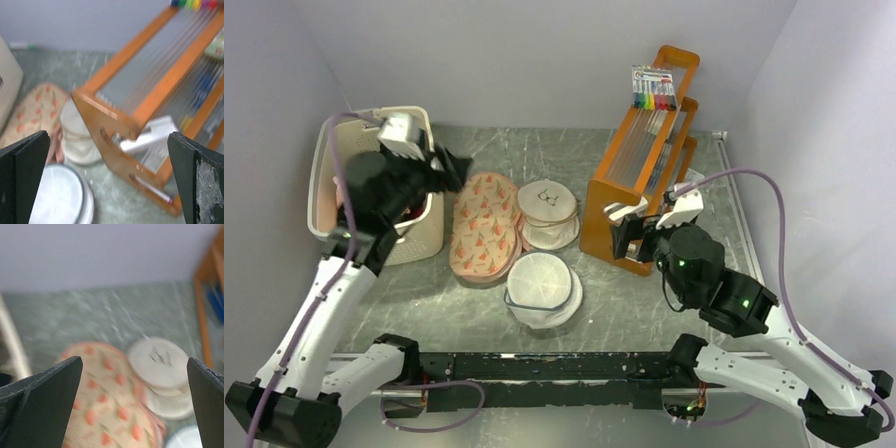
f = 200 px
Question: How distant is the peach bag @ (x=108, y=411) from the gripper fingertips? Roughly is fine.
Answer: That's about 306 mm.

